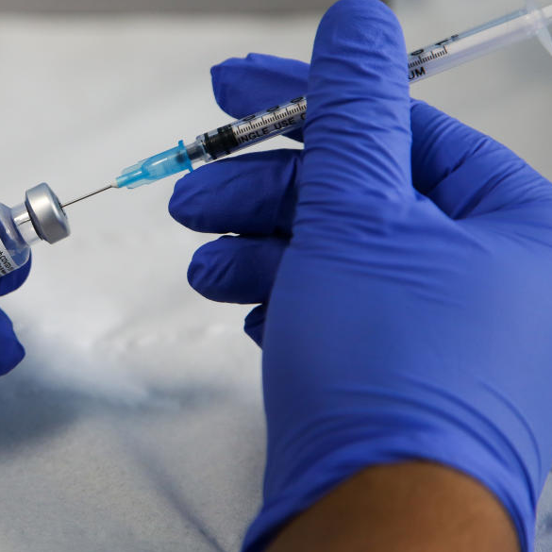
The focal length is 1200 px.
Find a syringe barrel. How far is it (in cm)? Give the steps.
Location: (416, 73)
Edge pixels: (198, 146), (543, 16)
Apparent size = √((543 - 198)² + (146 - 16)²) = 369 px
Actual size ≈ 8.1 cm
Distance = focal length · actual size / apparent size = 1200 · 8.1 / 369 = 26.3 cm
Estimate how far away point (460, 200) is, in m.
0.254
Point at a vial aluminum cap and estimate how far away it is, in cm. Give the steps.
Location: (46, 213)
Edge pixels: (34, 187), (58, 241)
Apparent size = √((58 - 34)² + (241 - 187)²) = 59 px
Actual size ≈ 1.3 cm
Distance = focal length · actual size / apparent size = 1200 · 1.3 / 59 = 26.4 cm
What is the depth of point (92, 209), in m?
0.368
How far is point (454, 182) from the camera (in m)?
0.255
